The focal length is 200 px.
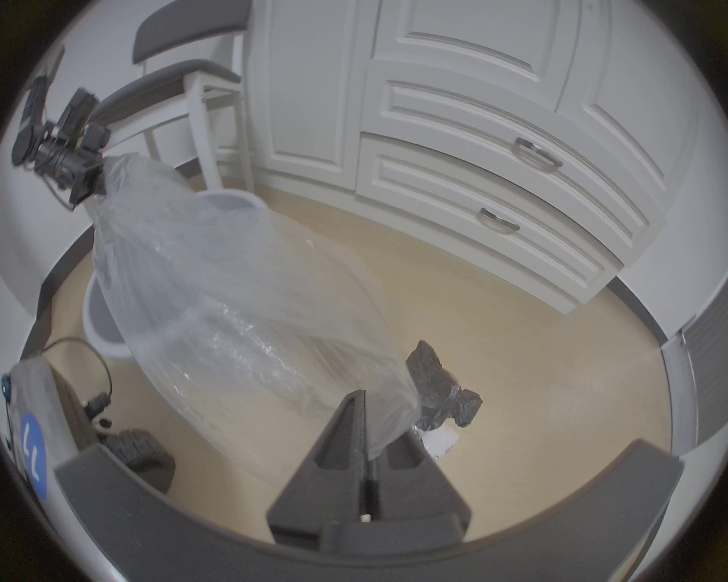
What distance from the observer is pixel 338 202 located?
61.8 centimetres

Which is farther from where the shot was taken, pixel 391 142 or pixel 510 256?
pixel 510 256

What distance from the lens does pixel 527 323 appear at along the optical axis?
1.444 ft

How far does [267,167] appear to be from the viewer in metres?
0.62

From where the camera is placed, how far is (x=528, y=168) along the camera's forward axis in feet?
0.96

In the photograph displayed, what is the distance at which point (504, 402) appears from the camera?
307 mm

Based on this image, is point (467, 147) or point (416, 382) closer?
point (416, 382)

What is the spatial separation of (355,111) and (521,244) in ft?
1.77

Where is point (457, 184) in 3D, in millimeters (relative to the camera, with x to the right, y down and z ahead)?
(225, -255, 407)

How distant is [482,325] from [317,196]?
0.64 m

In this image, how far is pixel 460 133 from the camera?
31.6 centimetres

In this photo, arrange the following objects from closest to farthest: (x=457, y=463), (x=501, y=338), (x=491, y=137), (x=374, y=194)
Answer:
(x=457, y=463)
(x=491, y=137)
(x=501, y=338)
(x=374, y=194)

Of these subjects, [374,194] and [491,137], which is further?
[374,194]

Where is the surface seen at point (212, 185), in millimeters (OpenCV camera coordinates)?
(-291, -205, 291)

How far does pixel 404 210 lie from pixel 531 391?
55.7cm

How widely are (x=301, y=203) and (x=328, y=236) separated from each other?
0.23m

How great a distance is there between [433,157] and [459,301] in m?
0.35

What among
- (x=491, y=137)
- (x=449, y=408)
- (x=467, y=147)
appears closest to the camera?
(x=449, y=408)

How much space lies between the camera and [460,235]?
504 millimetres

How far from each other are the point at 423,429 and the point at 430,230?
1.647 feet

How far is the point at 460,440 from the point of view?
26.4 cm

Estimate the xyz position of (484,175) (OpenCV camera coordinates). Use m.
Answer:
(0.270, -0.259, 0.358)

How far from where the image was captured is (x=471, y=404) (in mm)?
170
